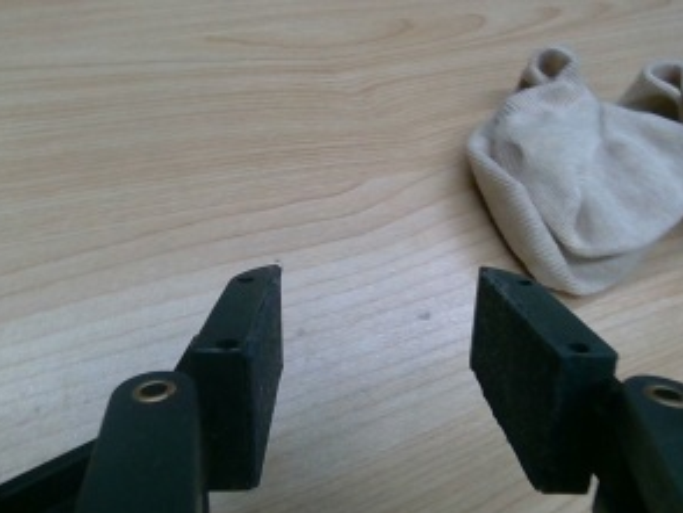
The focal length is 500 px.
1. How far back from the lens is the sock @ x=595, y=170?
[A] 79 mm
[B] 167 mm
[B]
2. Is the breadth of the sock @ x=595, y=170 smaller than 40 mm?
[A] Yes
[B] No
[B]
